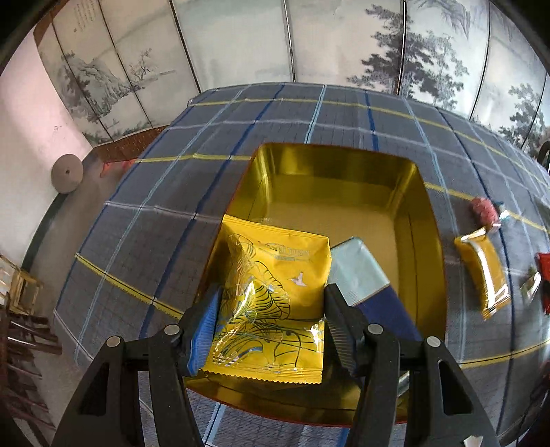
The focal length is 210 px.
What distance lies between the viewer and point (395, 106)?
0.350 meters

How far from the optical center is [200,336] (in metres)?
0.075

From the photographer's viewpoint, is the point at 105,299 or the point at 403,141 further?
the point at 403,141

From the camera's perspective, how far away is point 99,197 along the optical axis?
1.394 metres

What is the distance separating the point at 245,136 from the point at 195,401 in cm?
35.5

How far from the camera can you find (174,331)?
0.232ft

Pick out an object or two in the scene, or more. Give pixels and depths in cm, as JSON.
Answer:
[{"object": "yellow snack packet", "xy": [275, 268], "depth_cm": 11.3}, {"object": "open gold-lined tin", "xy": [344, 165], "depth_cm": 21.5}]

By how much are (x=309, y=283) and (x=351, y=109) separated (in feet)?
1.240

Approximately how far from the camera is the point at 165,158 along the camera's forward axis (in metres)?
0.324

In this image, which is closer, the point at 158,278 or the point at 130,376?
the point at 130,376

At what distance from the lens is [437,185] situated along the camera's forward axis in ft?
0.723

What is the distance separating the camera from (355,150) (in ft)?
0.639

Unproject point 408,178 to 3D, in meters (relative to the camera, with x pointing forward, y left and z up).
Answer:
(0.193, -0.147, 0.060)

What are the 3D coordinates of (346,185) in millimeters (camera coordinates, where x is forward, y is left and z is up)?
(231, -84, 56)

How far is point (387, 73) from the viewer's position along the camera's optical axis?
0.618 m

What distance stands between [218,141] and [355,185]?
232 mm

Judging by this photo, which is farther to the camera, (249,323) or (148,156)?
(148,156)

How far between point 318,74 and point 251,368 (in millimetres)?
1060
